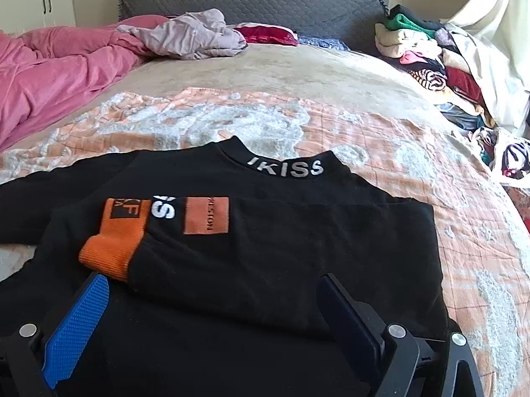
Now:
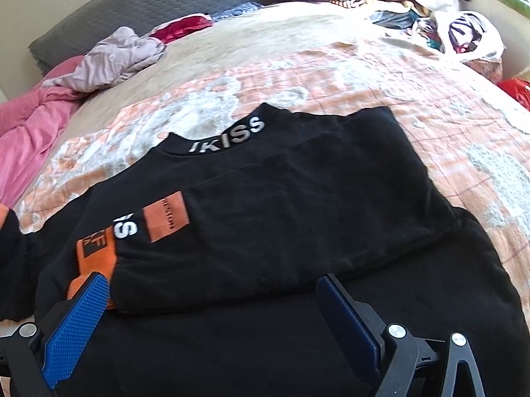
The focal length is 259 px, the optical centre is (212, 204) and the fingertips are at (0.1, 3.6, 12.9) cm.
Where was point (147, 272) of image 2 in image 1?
[171, 261]
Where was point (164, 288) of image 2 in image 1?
[185, 284]
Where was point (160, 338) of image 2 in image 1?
[162, 329]
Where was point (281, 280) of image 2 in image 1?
[292, 320]
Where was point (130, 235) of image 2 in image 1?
[166, 218]
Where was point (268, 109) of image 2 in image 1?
[332, 159]
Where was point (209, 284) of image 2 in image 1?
[230, 298]
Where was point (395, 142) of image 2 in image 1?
[426, 242]
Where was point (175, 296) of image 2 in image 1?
[194, 296]
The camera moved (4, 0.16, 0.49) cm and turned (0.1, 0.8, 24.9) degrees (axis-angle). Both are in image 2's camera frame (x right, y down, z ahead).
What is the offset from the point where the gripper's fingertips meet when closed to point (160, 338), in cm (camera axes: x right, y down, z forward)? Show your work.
In image 1: (162, 329)
Lens distortion: too large to triangulate
Estimated depth ≈ 16.3 cm
Right of the camera ≈ -3.7 cm
Down from the camera ≈ 9.5 cm
From the fingertips = (right, down, depth) - fingertips = (-3.7, 9.5, 16.3) - (0.1, 3.6, 12.9) = (-3.8, 5.9, 3.4) cm
Would closing now pinch that exact spot? no
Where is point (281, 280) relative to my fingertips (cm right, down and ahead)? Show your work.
In image 1: (292, 320)
Lens distortion: too large to triangulate
Estimated depth ≈ 16.5 cm
Right of the camera ≈ 4.7 cm
Down from the camera ≈ 5.1 cm
From the fingertips = (right, down, depth) - fingertips = (4.7, 5.1, 16.5) - (0.1, 3.6, 12.9) = (4.6, 1.5, 3.6) cm
Would closing now pinch that exact spot? no
